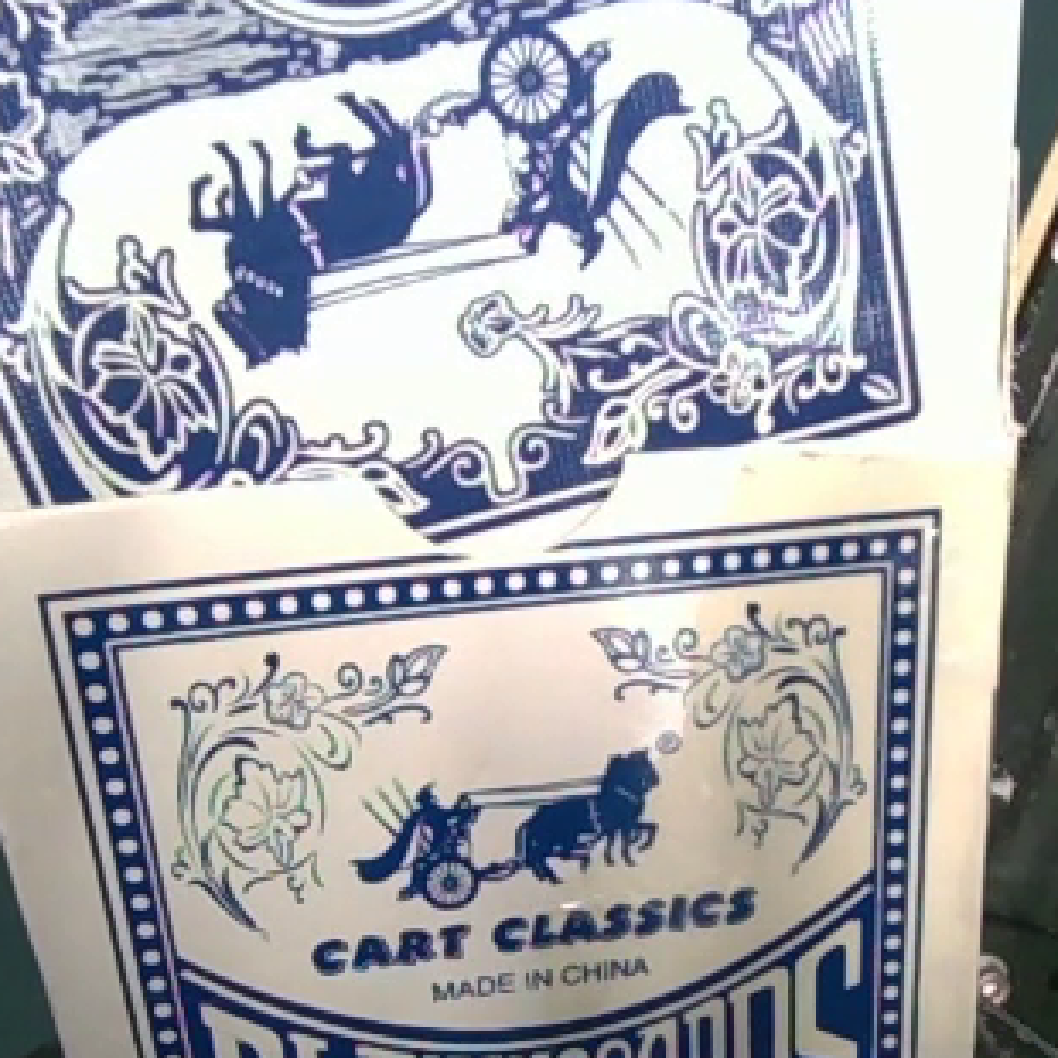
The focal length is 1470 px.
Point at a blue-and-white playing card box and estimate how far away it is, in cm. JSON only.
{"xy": [499, 817], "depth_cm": 9.3}
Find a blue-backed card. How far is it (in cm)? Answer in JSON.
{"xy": [448, 206], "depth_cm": 8.0}
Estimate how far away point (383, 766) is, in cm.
9.1
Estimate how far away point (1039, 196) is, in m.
0.315
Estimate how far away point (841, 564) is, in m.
0.091
